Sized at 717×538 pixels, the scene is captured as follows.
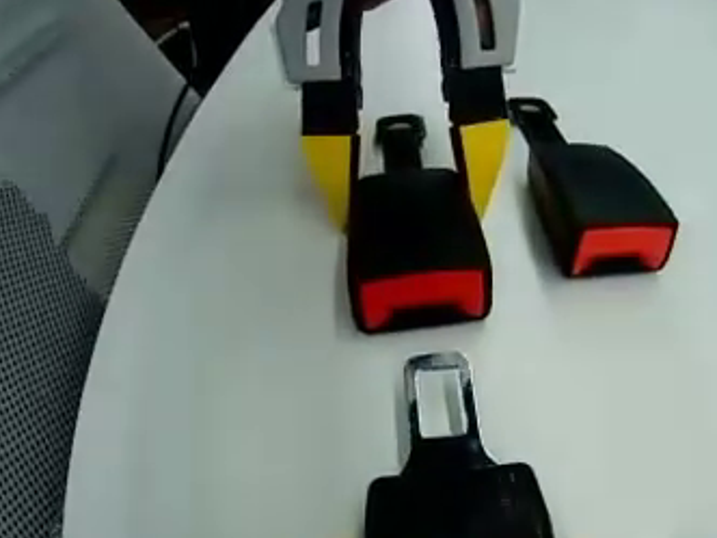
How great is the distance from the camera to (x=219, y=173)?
0.276 m

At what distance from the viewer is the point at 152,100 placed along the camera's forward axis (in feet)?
1.074

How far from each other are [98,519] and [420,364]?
13.6 cm

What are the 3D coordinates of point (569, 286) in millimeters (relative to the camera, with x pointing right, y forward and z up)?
(86, 176, -5)

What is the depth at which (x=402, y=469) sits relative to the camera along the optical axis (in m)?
0.134

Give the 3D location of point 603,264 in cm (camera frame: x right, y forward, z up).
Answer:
(9.8, 16.8, 0.5)

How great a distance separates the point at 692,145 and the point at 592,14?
0.335 meters

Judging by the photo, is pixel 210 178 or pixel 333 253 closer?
pixel 333 253

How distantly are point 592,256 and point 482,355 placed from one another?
0.198 ft

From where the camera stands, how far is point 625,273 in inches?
6.96

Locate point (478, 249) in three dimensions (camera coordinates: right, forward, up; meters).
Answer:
(0.041, 0.157, 0.007)

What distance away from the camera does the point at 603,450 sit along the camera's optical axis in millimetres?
125

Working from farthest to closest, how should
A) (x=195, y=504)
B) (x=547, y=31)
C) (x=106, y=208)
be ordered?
(x=547, y=31) → (x=106, y=208) → (x=195, y=504)

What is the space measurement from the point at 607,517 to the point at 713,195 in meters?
0.213

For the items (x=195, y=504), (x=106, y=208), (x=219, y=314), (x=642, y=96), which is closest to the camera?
(x=195, y=504)

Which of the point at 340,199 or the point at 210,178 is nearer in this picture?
the point at 340,199

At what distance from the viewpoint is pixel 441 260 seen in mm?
155

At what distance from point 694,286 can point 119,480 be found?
25.5cm

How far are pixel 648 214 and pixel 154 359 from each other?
21.1 cm

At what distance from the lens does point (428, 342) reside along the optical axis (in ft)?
0.546

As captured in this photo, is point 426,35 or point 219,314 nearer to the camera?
point 219,314

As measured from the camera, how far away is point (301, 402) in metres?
0.157

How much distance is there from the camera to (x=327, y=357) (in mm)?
169
